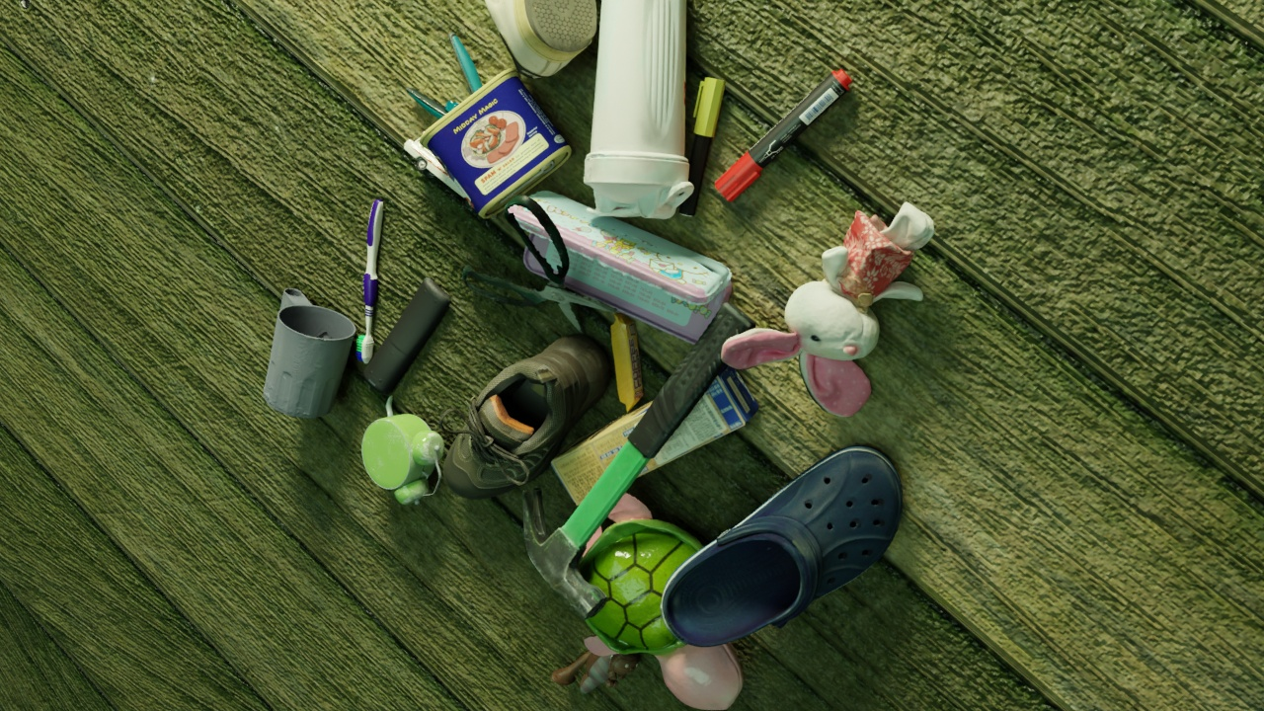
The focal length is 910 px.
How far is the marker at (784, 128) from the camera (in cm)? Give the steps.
Opposite edges: (720, 194), (846, 73)
Physical span across the view: about 15.3 cm
Span in pixels = sqrt((846 - 720)^2 + (194 - 73)^2) = 175 px
Distance from the camera = focal length * physical span / span in pixels = 910 * 15.3 / 175 = 79.6 cm
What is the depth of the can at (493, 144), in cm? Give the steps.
Opposite edges: (430, 170), (530, 93)
Physical span across the view: about 12.1 cm
Span in pixels = sqrt((530 - 430)^2 + (170 - 93)^2) = 126 px
Distance from the camera = focal length * physical span / span in pixels = 910 * 12.1 / 126 = 87.4 cm
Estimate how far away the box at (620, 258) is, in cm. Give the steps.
Opposite edges: (510, 211), (722, 301)
Physical span across the view: about 21.6 cm
Span in pixels = sqrt((722 - 510)^2 + (301 - 211)^2) = 230 px
Distance from the camera = focal length * physical span / span in pixels = 910 * 21.6 / 230 = 85.5 cm
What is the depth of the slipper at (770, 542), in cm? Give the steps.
Opposite edges: (676, 636), (897, 471)
Physical span across the view: about 24.6 cm
Span in pixels = sqrt((897 - 676)^2 + (636 - 471)^2) = 276 px
Distance from the camera = focal length * physical span / span in pixels = 910 * 24.6 / 276 = 81.1 cm
